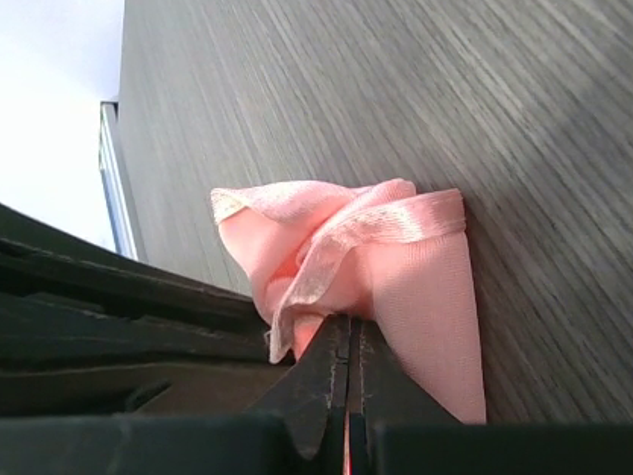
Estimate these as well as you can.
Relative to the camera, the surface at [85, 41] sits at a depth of 22.2 in.
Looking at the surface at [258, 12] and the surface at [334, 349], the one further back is the surface at [258, 12].
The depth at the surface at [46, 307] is 4.2 in.
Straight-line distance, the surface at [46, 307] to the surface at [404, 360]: 2.7 in.
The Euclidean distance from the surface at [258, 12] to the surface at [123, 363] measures 5.9 in.
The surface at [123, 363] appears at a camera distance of 4.4 in.
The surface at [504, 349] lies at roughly 4.4 in from the camera.
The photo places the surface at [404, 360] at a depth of 4.7 in.
